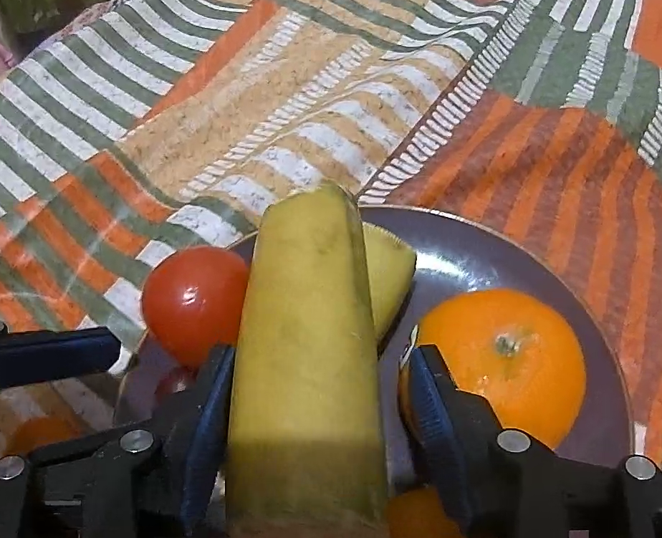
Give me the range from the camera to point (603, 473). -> The camera is 0.069 meters from point (603, 473).
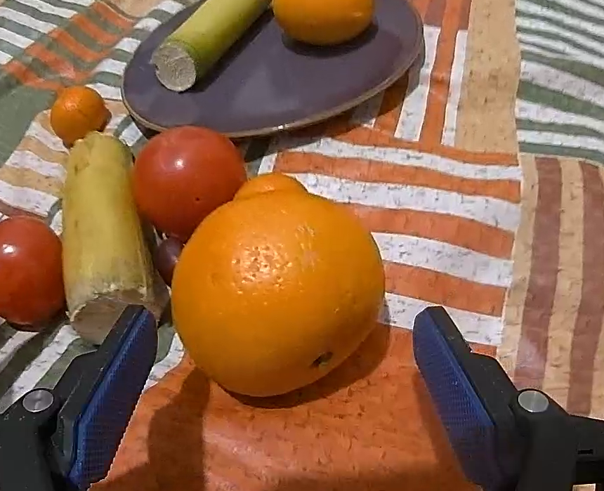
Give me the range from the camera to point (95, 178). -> The camera is 0.176 meters from point (95, 178).
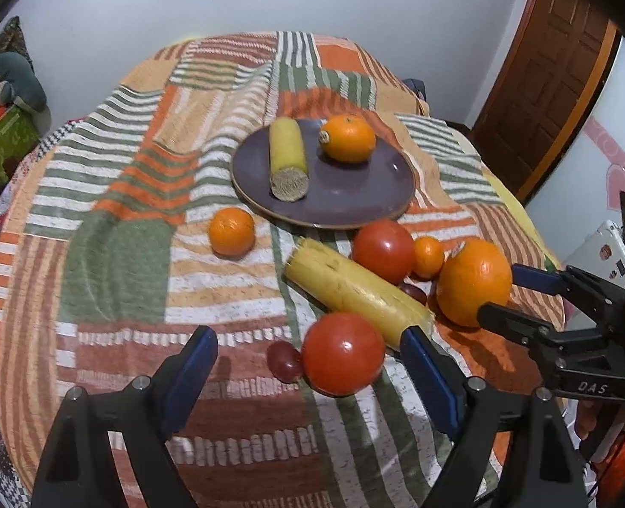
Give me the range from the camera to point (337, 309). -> The camera is 0.159 meters from point (337, 309).
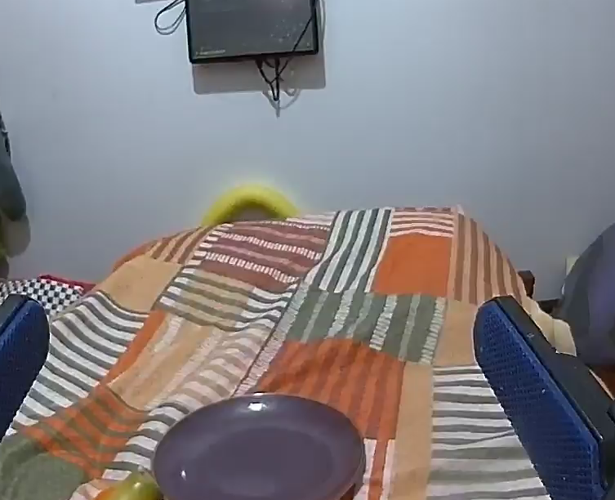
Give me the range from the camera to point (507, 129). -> The camera is 1.483 meters from point (507, 129).
